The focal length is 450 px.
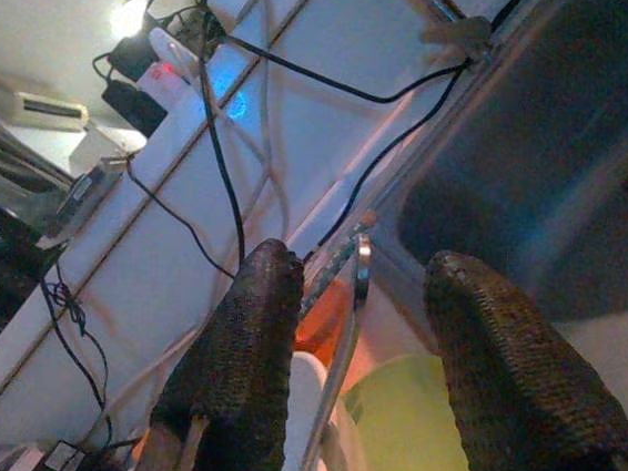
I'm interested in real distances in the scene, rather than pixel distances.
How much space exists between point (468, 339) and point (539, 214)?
413 mm

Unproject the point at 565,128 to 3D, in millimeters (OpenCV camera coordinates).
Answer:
(248, -106, 429)

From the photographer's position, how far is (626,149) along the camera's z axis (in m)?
0.419

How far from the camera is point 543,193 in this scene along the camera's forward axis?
0.436m

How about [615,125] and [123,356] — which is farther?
[123,356]

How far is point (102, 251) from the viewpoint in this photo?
0.511 meters

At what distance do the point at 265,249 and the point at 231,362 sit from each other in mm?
35

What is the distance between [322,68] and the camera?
49.6 cm

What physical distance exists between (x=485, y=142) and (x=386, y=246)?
0.156 m

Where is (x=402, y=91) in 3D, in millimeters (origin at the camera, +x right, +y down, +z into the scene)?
(94, -155, 473)

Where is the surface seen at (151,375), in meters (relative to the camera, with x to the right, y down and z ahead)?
(-0.200, 0.172, 0.550)

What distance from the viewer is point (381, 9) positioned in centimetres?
48.6

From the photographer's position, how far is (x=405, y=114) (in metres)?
0.507

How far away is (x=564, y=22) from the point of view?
1.359ft

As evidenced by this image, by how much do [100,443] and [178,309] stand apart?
8.06 inches

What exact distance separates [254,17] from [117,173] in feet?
0.716

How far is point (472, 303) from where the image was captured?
0.077 m

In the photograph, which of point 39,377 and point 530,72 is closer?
point 530,72

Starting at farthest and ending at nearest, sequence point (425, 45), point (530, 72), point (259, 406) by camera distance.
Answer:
point (425, 45) → point (530, 72) → point (259, 406)

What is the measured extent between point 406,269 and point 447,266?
233 millimetres

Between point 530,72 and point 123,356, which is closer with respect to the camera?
point 530,72

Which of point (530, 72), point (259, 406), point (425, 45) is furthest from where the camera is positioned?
point (425, 45)

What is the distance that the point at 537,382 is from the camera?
6.0cm
